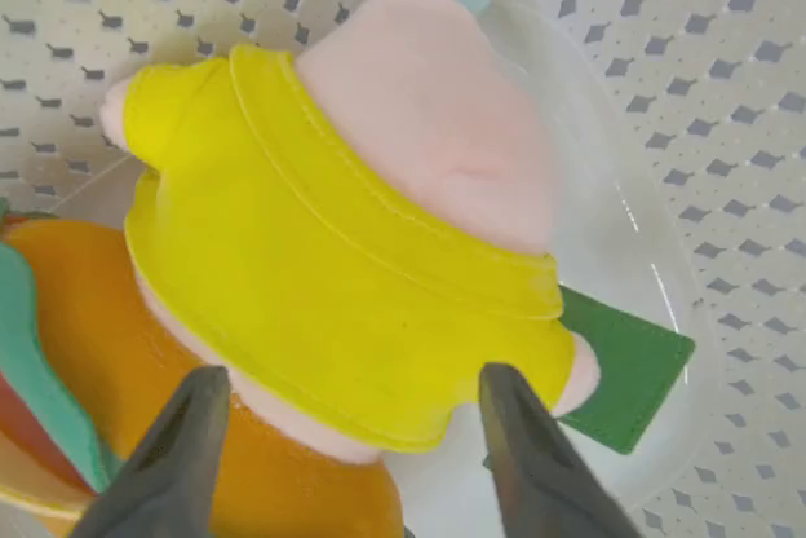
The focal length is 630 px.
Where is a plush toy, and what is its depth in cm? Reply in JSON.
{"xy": [330, 263], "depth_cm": 13.7}
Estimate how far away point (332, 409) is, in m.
0.139
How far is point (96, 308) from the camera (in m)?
0.141
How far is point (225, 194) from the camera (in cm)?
14.0
